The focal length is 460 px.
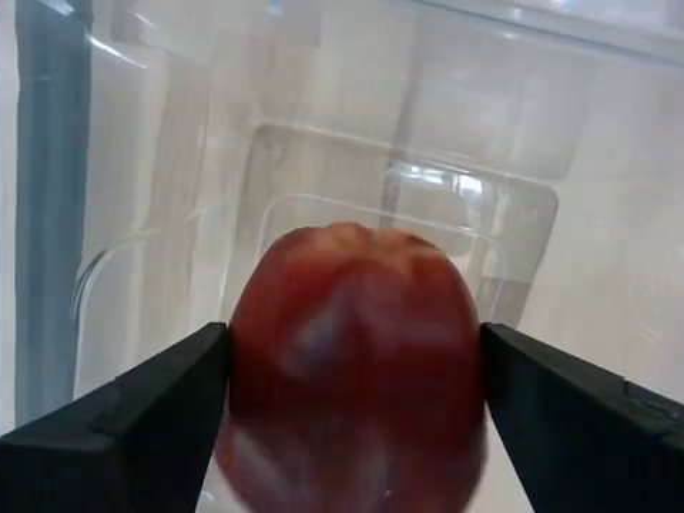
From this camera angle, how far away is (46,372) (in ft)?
0.724

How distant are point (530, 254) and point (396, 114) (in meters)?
0.086

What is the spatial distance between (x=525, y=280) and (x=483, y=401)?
126mm

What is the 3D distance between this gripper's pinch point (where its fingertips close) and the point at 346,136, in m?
0.115

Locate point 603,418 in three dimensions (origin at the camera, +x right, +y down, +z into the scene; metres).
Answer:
(0.038, 0.023, 0.068)

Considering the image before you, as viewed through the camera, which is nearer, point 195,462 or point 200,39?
point 195,462

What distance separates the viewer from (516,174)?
20.4cm

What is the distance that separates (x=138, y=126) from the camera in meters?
0.196

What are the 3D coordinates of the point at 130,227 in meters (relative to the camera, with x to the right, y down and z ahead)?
(-0.098, -0.013, 0.207)

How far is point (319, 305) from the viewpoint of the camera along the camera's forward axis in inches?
3.64

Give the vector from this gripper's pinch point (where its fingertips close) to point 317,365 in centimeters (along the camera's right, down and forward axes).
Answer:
(-0.8, 0.1, -1.9)

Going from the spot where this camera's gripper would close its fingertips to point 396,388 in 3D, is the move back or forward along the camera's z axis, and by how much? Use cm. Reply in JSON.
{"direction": "back", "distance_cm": 1.9}

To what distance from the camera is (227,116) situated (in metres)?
0.197

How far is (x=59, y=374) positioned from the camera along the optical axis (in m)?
0.221

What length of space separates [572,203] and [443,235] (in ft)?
0.186

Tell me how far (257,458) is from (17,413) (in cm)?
20.3

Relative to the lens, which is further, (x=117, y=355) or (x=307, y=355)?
(x=117, y=355)

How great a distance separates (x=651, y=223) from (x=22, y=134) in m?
0.272

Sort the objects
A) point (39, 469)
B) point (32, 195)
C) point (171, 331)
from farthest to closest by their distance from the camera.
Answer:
point (171, 331)
point (32, 195)
point (39, 469)

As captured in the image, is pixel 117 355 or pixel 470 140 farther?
pixel 117 355

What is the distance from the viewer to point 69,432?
56 mm

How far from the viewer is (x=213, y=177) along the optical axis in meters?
0.202

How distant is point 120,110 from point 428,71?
5.21 inches

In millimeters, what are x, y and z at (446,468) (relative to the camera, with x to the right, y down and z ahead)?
(21, 42, 92)

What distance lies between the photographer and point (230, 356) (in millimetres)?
100

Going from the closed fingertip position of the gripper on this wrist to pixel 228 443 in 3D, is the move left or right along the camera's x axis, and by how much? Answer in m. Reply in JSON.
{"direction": "left", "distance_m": 0.028}

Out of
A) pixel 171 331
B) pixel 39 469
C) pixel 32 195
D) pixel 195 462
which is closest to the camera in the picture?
pixel 39 469
